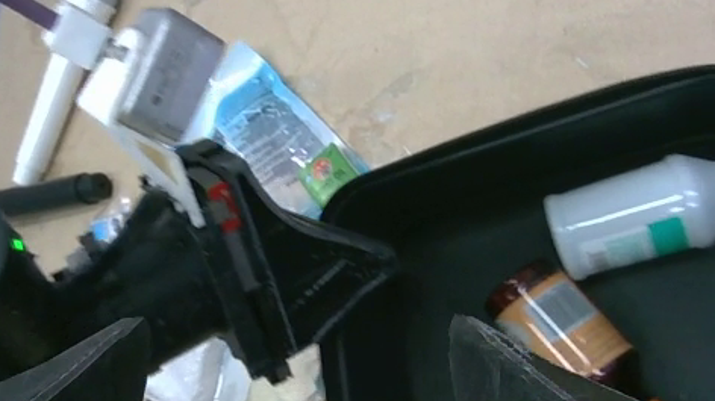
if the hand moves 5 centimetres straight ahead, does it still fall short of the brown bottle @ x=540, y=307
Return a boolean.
true
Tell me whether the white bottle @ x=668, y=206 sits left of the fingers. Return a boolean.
false
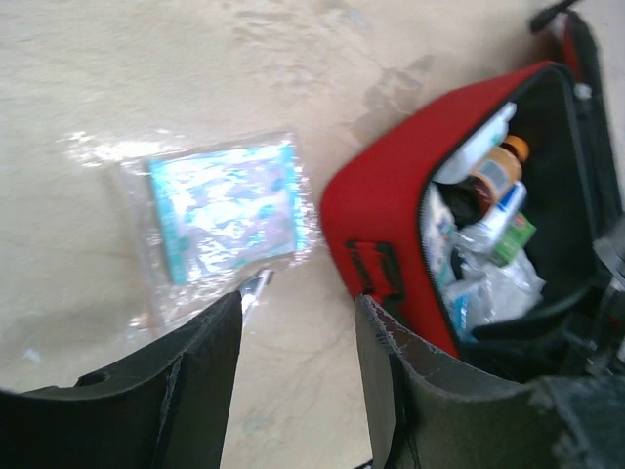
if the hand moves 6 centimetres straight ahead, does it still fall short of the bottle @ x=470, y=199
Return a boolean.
true
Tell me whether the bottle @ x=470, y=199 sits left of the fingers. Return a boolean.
false
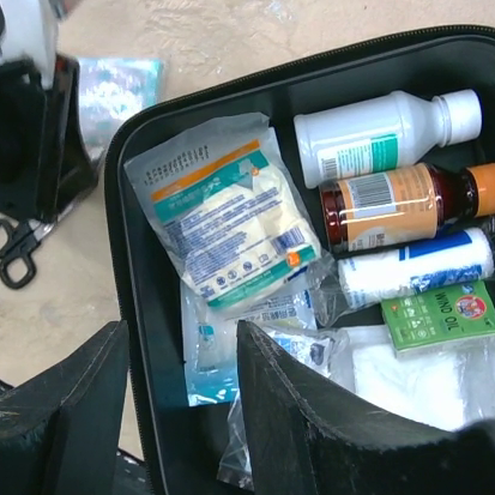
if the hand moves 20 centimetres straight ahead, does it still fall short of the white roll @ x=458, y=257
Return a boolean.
false
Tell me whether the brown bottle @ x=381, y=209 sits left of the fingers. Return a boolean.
false
